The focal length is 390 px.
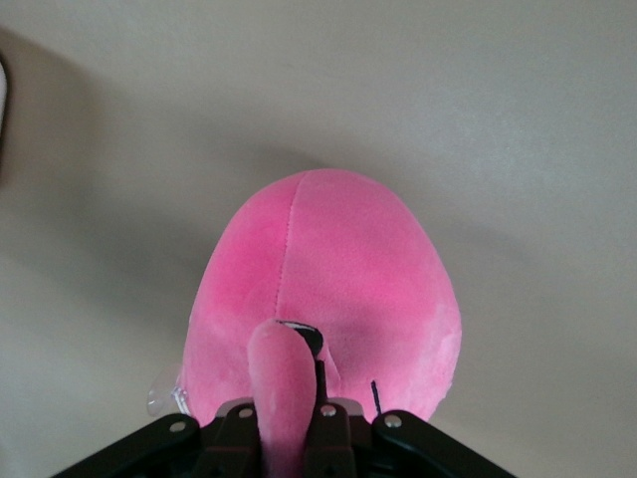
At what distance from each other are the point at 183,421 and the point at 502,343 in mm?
345

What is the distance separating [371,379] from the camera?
16.4 cm

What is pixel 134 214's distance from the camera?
425 mm

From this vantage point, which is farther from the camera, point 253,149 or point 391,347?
point 253,149

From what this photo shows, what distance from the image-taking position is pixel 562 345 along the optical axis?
36.3 cm

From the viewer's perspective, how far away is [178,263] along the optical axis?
42.8cm

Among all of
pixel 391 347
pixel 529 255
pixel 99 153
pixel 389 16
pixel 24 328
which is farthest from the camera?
pixel 24 328

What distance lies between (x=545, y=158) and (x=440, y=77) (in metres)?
0.115

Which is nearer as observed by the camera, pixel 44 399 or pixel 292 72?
pixel 292 72

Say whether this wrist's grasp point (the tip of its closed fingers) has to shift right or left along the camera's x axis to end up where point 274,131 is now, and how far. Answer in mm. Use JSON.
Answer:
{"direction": "left", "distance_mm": 34}

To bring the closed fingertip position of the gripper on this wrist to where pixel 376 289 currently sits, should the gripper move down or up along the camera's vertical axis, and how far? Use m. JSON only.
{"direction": "up", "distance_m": 0.038}

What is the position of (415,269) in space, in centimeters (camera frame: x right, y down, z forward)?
(4.4, 1.4, 18.1)

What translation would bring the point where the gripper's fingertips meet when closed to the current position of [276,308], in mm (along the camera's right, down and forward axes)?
(-9, -30, 3)

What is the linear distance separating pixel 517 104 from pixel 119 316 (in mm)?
479

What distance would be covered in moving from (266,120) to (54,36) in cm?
24.3

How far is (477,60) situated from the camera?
32.2 cm

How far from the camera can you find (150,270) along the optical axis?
43.8 centimetres

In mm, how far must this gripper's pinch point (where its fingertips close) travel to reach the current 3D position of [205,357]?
42

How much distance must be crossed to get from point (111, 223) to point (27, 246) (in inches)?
5.09

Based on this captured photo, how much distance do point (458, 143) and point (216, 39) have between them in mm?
245

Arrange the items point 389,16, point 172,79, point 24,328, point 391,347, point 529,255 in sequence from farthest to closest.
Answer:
point 24,328, point 172,79, point 529,255, point 389,16, point 391,347

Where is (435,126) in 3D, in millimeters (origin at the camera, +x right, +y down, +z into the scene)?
(102, -101, 341)

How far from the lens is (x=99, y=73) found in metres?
0.394

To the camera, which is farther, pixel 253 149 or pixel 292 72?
pixel 253 149

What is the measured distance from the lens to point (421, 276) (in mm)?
182

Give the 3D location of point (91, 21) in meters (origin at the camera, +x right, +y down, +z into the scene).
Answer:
(-0.231, -0.220, 0.383)

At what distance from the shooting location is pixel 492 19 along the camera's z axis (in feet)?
1.025
